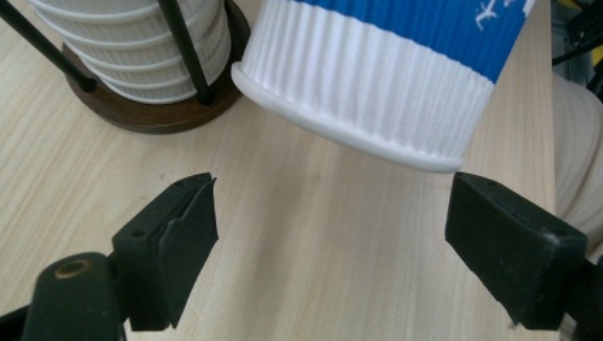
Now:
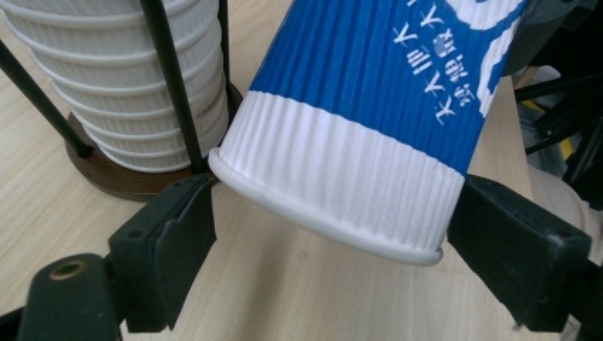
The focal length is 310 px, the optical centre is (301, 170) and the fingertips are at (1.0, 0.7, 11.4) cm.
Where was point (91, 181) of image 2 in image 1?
[101, 115]
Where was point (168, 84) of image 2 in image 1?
[161, 6]
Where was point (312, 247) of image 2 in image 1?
[324, 170]
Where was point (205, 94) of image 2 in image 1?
[203, 15]
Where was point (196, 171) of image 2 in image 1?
[204, 100]
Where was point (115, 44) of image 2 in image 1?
out of view
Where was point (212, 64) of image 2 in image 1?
out of view
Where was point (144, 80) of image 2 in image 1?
[134, 3]
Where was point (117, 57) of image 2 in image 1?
out of view
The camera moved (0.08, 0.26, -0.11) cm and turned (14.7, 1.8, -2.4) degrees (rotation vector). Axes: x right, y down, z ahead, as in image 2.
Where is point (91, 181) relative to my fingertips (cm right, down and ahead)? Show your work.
Same point in image 1: (101, 115)
Lens distortion: small
With the camera's turn undone = (101, 115) rotated by (-14.7, -1.8, 2.4) degrees = (91, 186)
Parallax in y = 186 - 181 = 5 px, too small to triangulate
Estimated depth ~ 16.7 cm
Right of the camera ~ -11.5 cm
Down from the camera ~ 0.6 cm
From the fingertips = (right, down, depth) - fingertips = (-11.5, 0.6, 16.7) - (1.0, 0.7, 11.4) = (-12.5, -0.1, 5.3) cm
If I closed now, would that point be between the fingertips? no
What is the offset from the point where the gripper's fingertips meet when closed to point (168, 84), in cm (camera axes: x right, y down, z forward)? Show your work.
Same point in image 1: (161, 6)
Lens distortion: small
With the camera's turn undone = (161, 6) rotated by (-14.7, -1.8, 2.4) degrees = (168, 91)
Parallax in y = 91 - 84 = 7 px, too small to triangulate
Estimated depth ~ 11.9 cm
Right of the camera = (x - centre x) * depth / focal length = (168 - 301) * 11.9 / 310 = -5.1 cm
Down from the camera = (y - centre y) * depth / focal length = (84 - 170) * 11.9 / 310 = -3.3 cm
From the fingertips = (right, down, depth) - fingertips = (-5.1, -3.3, 11.9) - (1.0, 0.7, 11.4) = (-6.1, -4.0, 0.5) cm
If I closed now, would that point be between the fingertips? no
